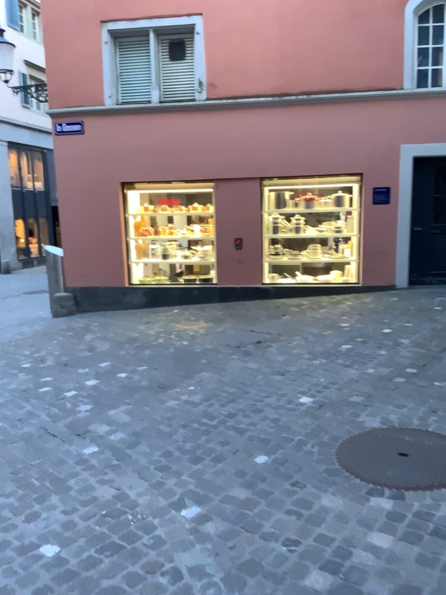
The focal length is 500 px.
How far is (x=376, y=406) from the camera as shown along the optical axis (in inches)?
134

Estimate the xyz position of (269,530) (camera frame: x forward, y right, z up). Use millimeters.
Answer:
(2135, 203, -1023)

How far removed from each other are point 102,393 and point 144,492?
1.81m

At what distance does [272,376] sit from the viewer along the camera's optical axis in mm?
4258

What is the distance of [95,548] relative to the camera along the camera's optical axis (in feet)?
6.80

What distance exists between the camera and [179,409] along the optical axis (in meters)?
3.67

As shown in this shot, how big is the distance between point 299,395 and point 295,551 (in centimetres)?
180

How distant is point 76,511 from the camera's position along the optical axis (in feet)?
7.79

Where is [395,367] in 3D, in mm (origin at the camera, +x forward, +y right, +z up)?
(4199, 1456, -642)

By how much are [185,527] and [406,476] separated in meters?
1.13

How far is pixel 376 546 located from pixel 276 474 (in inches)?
27.9

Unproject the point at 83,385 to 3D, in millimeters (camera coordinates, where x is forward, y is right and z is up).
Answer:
(4441, -1233, -845)

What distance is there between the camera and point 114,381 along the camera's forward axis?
178 inches

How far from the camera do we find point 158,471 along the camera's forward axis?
2721 mm

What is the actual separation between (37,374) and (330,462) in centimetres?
329

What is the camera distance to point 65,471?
110 inches

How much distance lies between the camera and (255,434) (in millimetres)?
3105
